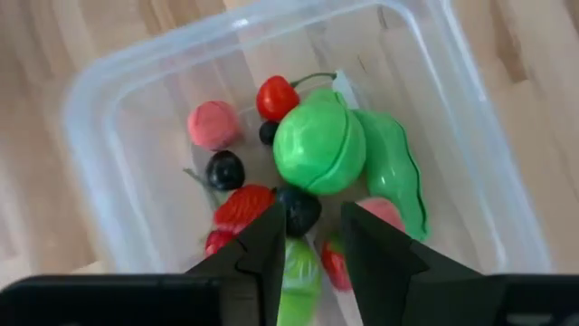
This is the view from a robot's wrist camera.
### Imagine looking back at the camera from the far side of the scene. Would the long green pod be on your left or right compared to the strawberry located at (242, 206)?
Left

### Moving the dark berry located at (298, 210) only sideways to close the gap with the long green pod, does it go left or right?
Right

